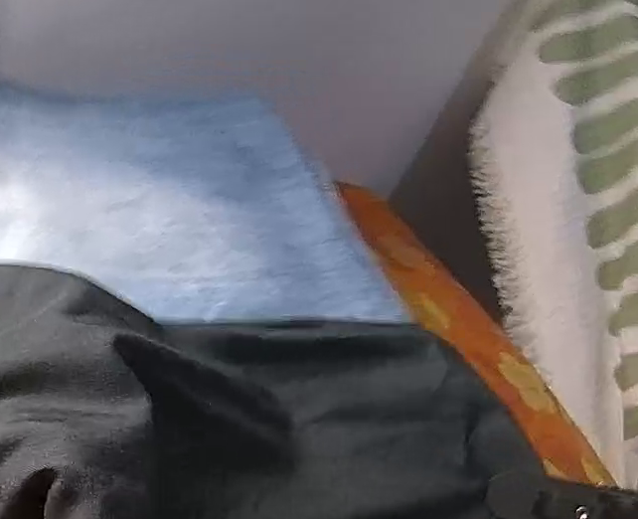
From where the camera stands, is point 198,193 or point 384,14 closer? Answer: The nearer one is point 198,193.
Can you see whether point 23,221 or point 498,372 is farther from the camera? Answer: I'd go with point 498,372.
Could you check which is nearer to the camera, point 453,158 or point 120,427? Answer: Pretty sure it's point 120,427.
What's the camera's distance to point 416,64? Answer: I'd say 59.9 cm.
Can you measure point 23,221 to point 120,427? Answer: I'd say 16.5 cm.
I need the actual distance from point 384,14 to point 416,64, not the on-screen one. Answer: Roughly 7.8 cm.
